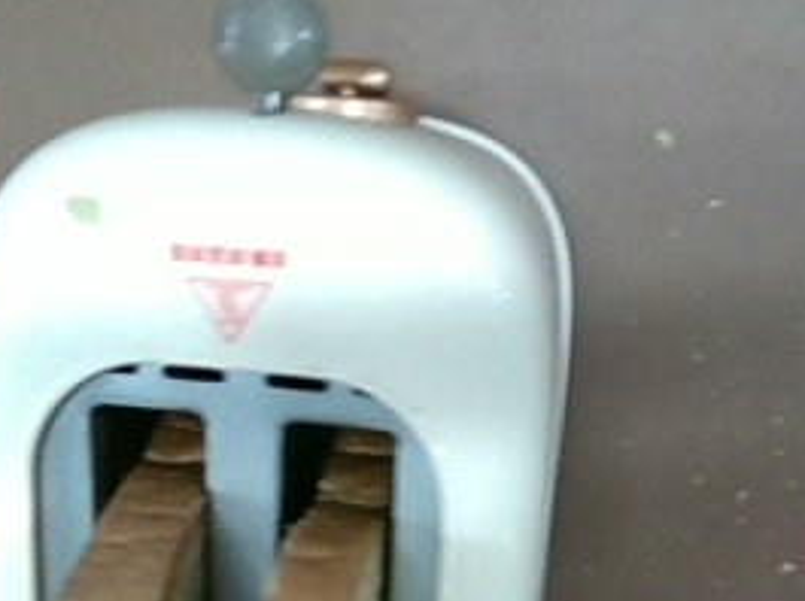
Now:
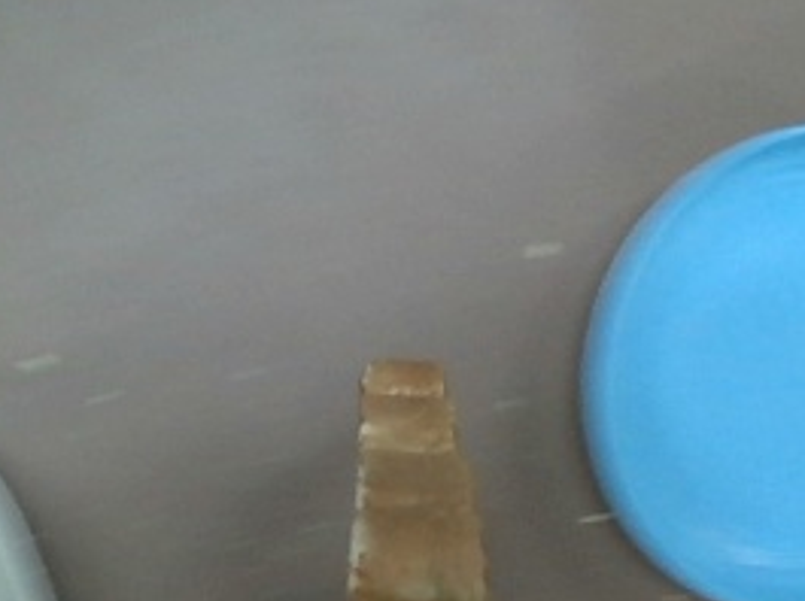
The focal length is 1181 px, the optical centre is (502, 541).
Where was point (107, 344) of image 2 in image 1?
[748, 146]
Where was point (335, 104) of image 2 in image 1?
out of view
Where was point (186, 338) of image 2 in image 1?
out of view
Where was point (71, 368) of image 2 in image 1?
[698, 158]
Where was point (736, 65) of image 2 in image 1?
out of view
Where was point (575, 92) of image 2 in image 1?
out of view
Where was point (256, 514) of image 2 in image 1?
out of view
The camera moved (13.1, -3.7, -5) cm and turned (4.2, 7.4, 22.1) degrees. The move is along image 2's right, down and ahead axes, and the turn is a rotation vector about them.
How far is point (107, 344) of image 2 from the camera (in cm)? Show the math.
In image 1: (748, 146)
Lens distortion: small
Without the rotation = (748, 146) rotated by (-4.2, -7.4, -22.1) degrees = (448, 209)
Parallax in x = 448 − 107 = 341 px
Pixels from centre = 448 − 502 = -54 px
Depth = (focal length × move right − pixels from centre × move ahead) / parallax = (1181 × 13.1 − (-54) × (-5)) / 341 = (15471.1 − 270) / 341 = 15201.1 / 341 = 44.6 cm
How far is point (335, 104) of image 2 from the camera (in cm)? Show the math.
In image 1: out of view, so can't triangulate
Depth by eye ≈ 44.0 cm
